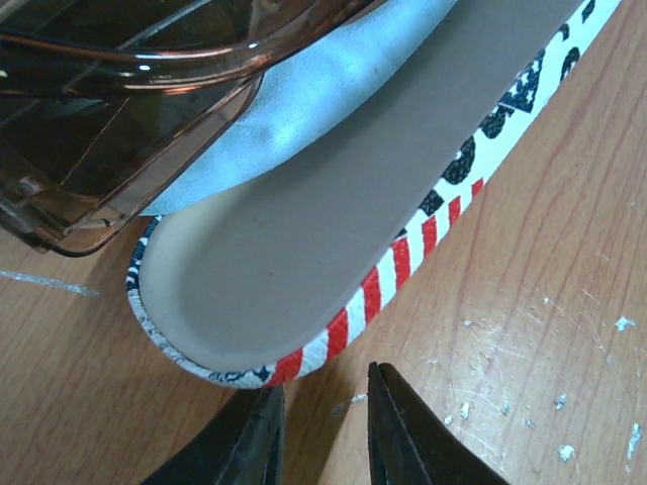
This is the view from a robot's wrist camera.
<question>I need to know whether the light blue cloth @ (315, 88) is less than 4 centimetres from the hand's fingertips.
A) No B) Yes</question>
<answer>A)</answer>
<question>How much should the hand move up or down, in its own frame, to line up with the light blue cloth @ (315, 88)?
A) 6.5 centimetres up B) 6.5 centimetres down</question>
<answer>A)</answer>
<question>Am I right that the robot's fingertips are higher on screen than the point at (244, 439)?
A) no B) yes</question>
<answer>B)</answer>
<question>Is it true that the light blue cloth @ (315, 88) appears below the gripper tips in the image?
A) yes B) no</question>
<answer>B)</answer>
